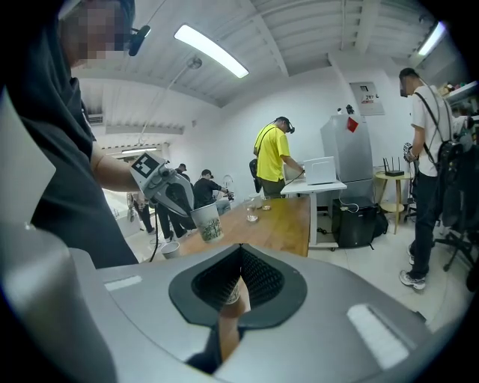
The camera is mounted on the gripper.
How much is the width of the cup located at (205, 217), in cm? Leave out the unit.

5.7

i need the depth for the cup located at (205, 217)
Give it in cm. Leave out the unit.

25.5

